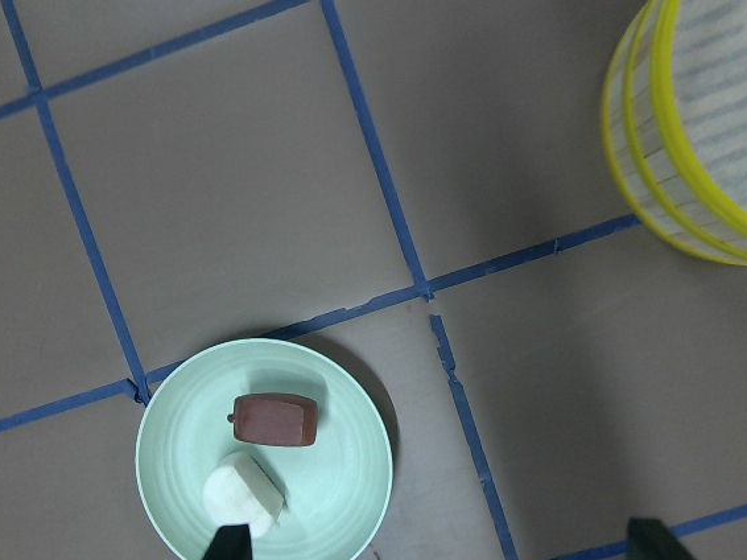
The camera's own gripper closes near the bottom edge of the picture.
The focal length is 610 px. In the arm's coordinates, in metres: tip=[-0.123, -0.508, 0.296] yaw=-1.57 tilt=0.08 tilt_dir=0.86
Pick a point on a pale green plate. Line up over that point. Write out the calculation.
Pale green plate: pixel (335, 481)
Spot straight below the gripper: (431, 368)
Gap right in the image ≈ -0.076 m
Gap up in the image ≈ -0.089 m
Image right, in the arm's axes = (cos(yaw), sin(yaw)) = (cos(-1.57), sin(-1.57)) = (0.001, -1.000)
Image up, in the arm's axes = (-sin(yaw), cos(yaw)) = (1.000, 0.001)
Move = gap right * image right + gap up * image up = -0.076 * (0.001, -1.000) + (-0.089) * (1.000, 0.001) = (-0.089, 0.076) m
New position = tip + move = (-0.123, -0.508) + (-0.089, 0.076) = (-0.212, -0.432) m
Length of the move = sqrt((-0.089)^2 + 0.076^2) = 0.117 m
Lined up already (within 0.02 m)? 0.117 >= 0.02, so no
